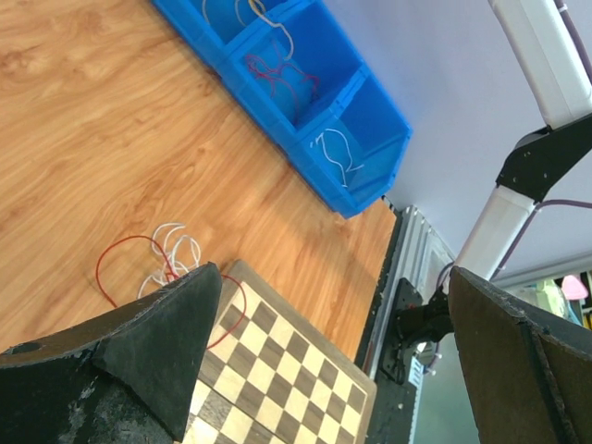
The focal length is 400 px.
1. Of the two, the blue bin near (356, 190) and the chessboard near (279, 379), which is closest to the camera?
The chessboard.
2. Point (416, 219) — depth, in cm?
Point (416, 219) sits about 89.3 centimetres away.
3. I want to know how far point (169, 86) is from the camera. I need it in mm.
About 551 millimetres from the camera.
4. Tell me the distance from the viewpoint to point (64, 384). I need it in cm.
It's 6.7 centimetres away.
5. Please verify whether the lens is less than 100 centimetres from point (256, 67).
yes
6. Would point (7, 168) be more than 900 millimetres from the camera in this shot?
no
